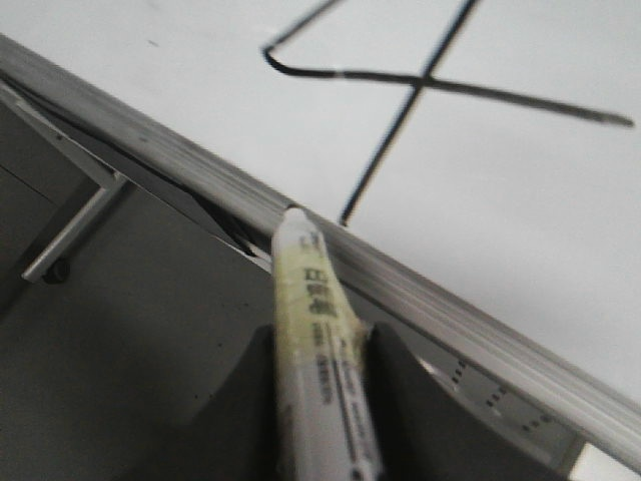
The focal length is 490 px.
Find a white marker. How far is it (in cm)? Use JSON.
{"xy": [328, 440], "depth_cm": 7.7}
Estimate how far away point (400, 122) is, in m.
0.169
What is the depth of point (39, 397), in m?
1.142
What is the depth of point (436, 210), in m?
0.170
